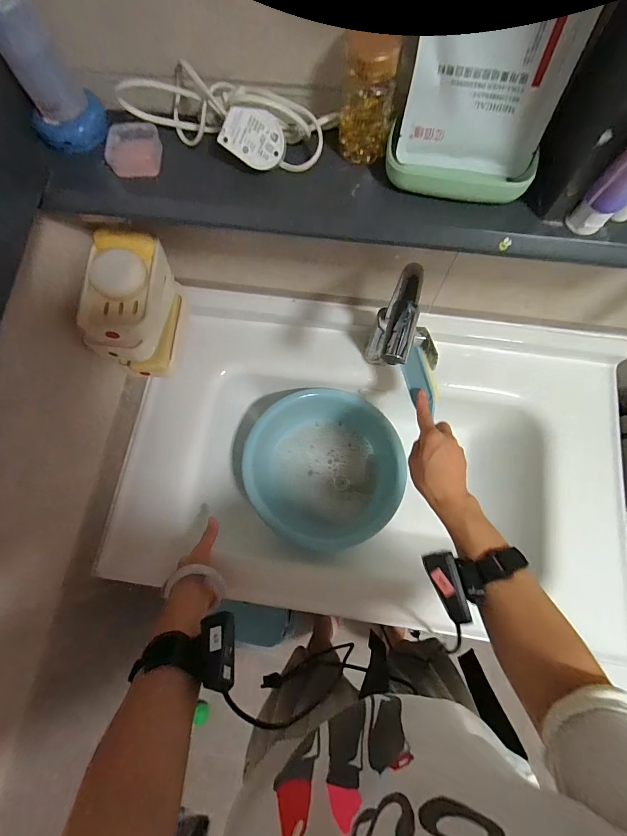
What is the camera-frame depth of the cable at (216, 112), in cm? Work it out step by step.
Edges: (118, 83), (322, 153)
True size across the view ≈ 19.7 cm
Size in the image = √((322 - 118)² + (153 - 83)²) = 216 px
Focal length ≈ 360 px
Depth = focal length × true size / size in the image = 360 × 19.7 / 216 = 32.8 cm
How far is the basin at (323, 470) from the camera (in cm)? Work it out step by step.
Edges: (240, 470), (407, 470)
True size across the view ≈ 30.4 cm
Size in the image = 407 - 240 = 167 px
Depth = focal length × true size / size in the image = 360 × 30.4 / 167 = 65.5 cm
